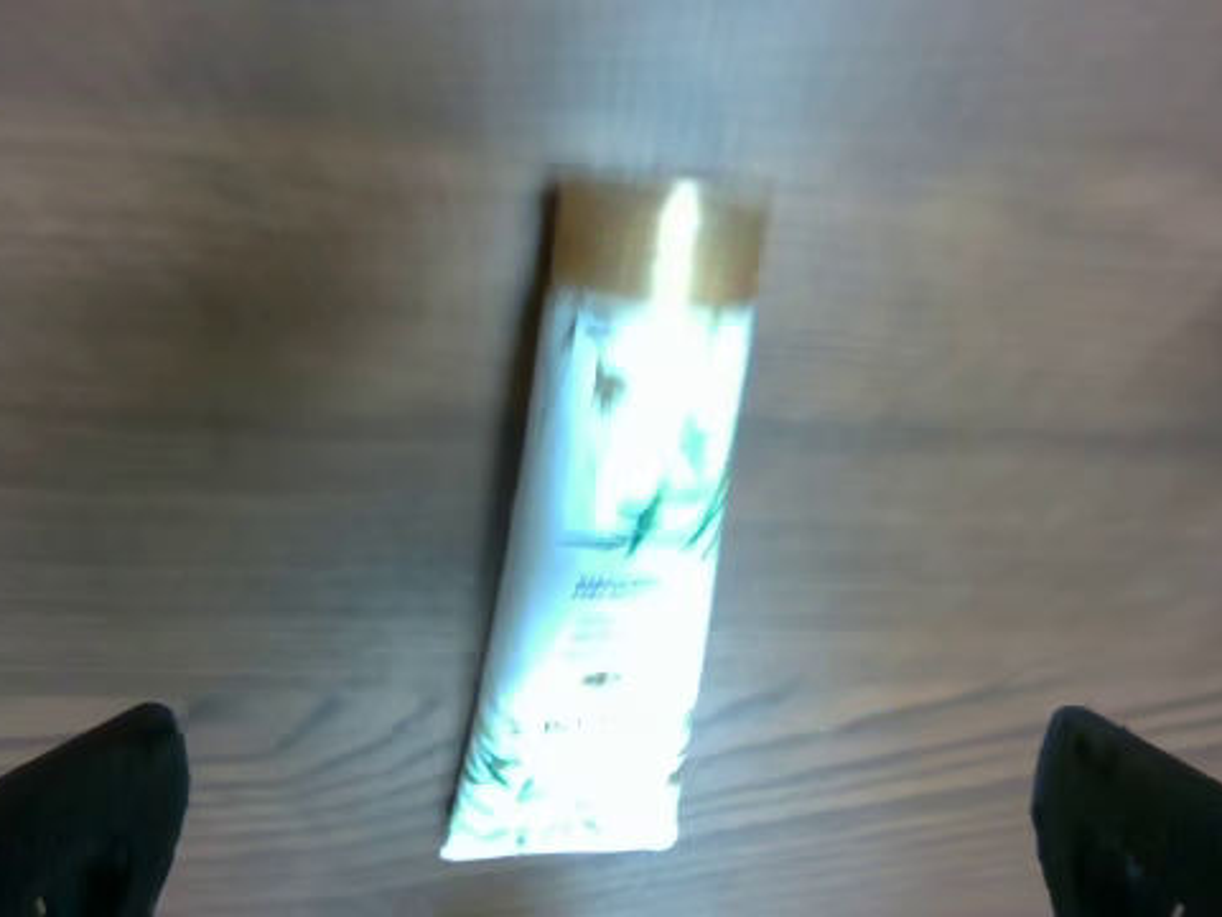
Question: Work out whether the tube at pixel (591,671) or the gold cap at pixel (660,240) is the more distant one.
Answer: The tube.

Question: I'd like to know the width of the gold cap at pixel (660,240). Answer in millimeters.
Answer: 24mm.

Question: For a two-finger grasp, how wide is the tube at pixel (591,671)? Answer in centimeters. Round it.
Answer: 5cm.

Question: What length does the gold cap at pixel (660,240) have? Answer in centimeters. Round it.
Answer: 5cm.

